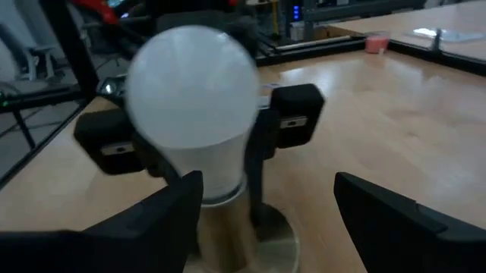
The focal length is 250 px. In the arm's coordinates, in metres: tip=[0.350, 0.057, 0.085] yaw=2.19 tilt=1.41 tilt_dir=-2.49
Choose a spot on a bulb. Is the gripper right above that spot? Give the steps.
Bulb: pixel (189, 106)
Going straight down, the gripper lands: below the image
Error right in the image: about -0.028 m
Error up in the image: about 0.009 m
Image right, in the arm's axes = (cos(yaw), sin(yaw)) = (cos(2.19), sin(2.19)) = (-0.580, 0.814)
Image up, in the arm's axes = (-sin(yaw), cos(yaw)) = (-0.814, -0.580)
Move = error right * image right + error up * image up = -0.028 * (-0.580, 0.814) + 0.009 * (-0.814, -0.580) = (0.009, -0.028) m
New position = tip + move = (0.350, 0.057) + (0.009, -0.028) = (0.359, 0.029) m
Distance to move = sqrt(0.009^2 + (-0.028)^2) = 0.029 m
Lined up (within 0.02 m)? 0.029 >= 0.02, so no
